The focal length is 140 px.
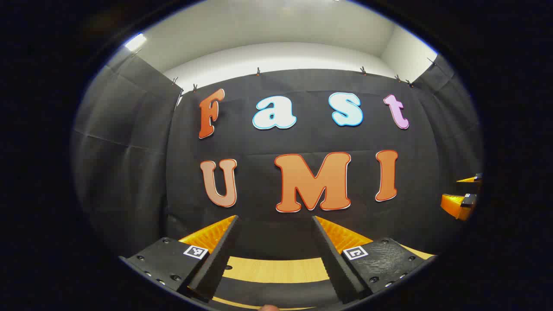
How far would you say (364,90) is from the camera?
0.577 meters

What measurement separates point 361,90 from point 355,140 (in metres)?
0.356

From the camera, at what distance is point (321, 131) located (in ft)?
2.035

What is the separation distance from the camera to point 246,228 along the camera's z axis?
2.171 ft

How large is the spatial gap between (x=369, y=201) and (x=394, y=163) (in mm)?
238

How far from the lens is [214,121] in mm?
753

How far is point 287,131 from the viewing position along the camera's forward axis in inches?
25.59

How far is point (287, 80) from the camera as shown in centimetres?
69.1

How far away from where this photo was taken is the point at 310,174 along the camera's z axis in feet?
1.972

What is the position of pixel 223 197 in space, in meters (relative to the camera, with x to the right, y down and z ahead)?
(-0.286, 0.237, 0.683)

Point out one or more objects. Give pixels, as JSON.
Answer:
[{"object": "bright light", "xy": [136, 41]}, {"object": "dark strip", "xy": [276, 291]}]

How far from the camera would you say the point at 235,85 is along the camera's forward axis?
74.8 centimetres

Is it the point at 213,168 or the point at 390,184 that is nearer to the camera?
the point at 390,184

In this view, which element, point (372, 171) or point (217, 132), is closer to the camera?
point (372, 171)

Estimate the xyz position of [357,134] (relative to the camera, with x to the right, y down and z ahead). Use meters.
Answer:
(0.385, -0.131, 0.563)

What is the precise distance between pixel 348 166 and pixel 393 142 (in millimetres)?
285

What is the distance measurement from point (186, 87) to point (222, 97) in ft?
1.756

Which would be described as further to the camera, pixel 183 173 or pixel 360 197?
pixel 183 173
